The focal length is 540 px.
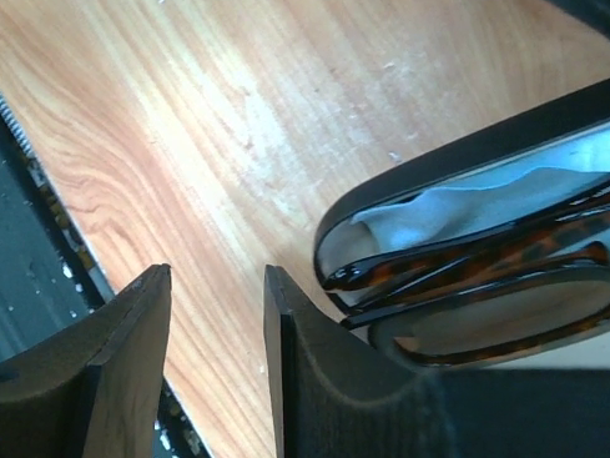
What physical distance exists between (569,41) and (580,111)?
50 mm

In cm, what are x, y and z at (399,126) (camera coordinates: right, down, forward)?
(2.9, -3.2, 16.9)

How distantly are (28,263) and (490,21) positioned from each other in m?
0.197

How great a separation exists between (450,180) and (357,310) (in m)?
0.044

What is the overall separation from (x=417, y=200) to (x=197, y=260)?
0.095 m

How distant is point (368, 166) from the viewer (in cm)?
17.3

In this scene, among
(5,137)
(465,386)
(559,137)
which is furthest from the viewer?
(5,137)

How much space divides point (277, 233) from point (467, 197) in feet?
0.244

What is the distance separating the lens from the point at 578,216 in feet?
0.423

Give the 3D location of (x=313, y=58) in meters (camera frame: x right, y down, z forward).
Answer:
(0.002, -0.056, 0.174)

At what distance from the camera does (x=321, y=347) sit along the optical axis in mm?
89

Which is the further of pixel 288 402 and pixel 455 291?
pixel 455 291

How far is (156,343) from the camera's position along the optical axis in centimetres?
12.3

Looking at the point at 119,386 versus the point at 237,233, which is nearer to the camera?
the point at 119,386

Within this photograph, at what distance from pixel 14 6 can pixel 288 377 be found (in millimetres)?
206

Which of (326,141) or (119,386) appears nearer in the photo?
(119,386)

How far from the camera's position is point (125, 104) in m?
0.197

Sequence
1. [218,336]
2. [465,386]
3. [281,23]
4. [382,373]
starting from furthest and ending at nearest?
[218,336]
[281,23]
[382,373]
[465,386]

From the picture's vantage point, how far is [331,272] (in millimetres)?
144

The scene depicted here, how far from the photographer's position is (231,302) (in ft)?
0.633

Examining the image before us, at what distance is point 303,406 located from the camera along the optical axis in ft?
0.233

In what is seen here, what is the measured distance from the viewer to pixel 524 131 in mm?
120

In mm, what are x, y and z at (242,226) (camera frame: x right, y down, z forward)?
(-22, -1, 189)
